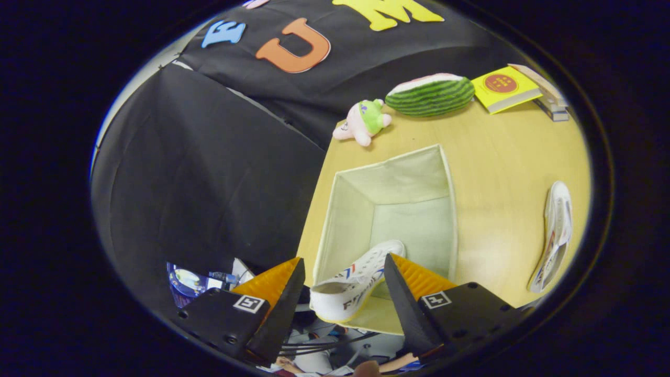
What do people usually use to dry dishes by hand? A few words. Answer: A dish towel
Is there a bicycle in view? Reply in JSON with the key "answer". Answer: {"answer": "no"}
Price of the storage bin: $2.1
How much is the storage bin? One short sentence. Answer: The storage bin costs $2.1.
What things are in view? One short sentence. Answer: There is a pale fabric bin, a pair of white shoes, a pink and green plush toy, a watermelon-like object, a yellow book-like item and some colourful letters around a wooden table.
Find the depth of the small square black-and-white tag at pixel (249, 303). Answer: ~6.2 cm.
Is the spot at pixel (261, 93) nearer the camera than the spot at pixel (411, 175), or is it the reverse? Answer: The spot at pixel (411, 175).
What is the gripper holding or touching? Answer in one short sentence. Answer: The gripper has a white shoe between its jaws.
